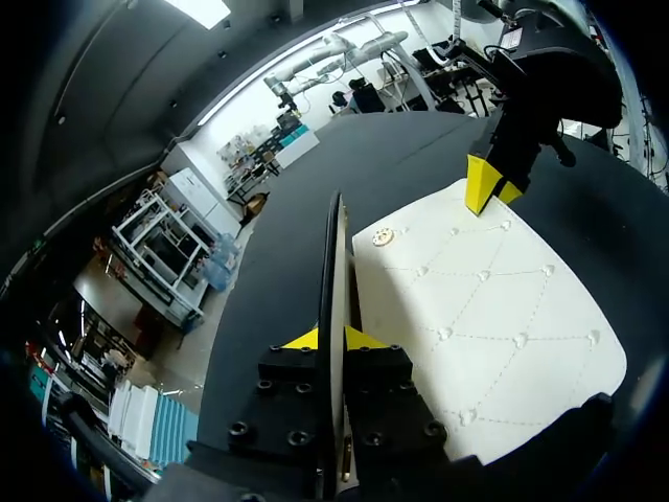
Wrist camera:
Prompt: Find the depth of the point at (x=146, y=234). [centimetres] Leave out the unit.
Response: 265.4

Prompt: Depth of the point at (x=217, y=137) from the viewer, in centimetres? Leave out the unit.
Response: 471.6

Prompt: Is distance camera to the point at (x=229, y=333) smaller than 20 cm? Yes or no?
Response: No

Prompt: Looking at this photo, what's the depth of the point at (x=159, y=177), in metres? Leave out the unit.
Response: 3.675

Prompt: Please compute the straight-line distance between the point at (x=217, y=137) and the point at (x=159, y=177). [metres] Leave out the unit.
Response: 1.903

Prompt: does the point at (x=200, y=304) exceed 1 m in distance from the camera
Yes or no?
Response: Yes

